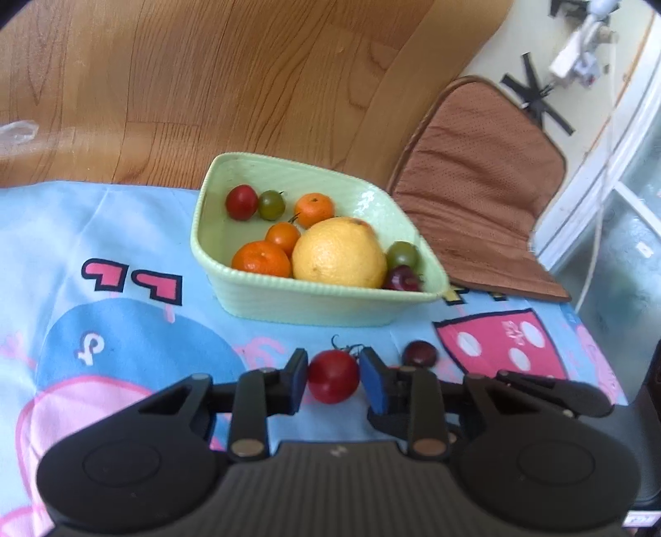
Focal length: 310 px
(1) depth of the spot at 524,115
Report lengths in cm.
Solution: 34.3 centimeters.
(2) depth of the spot at 419,274
Report lengths in cm.
Solution: 22.7 centimeters.
(3) depth of the spot at 242,368
Report lengths in cm.
Solution: 16.4 centimeters.
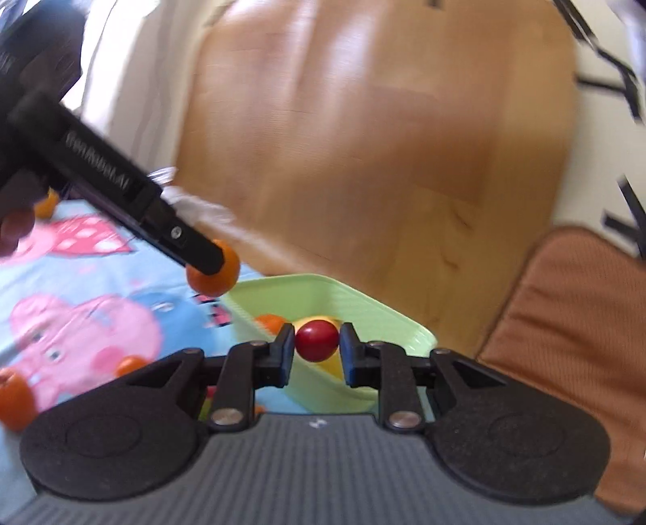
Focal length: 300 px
(4) depth of the spot at 416,219
Report lengths in cm.
Solution: 36.1 centimeters.
(5) depth of the spot at 70,215
Report lengths in cm.
Solution: 42.9 centimeters.
(6) depth of the spot at 299,238
Report lengths in cm.
Solution: 47.1 centimeters.
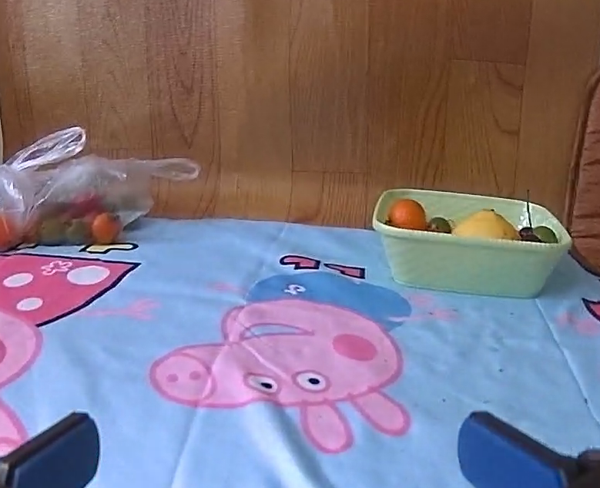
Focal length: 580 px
(7) depth of the spot at 41,142
Report lengths in cm.
Solution: 60.0 centimeters.
(8) depth of the spot at 537,208
Report lengths in cm.
Solution: 56.2 centimeters.
(9) depth of the spot at 445,425
Report lengths in cm.
Solution: 30.6 centimeters.
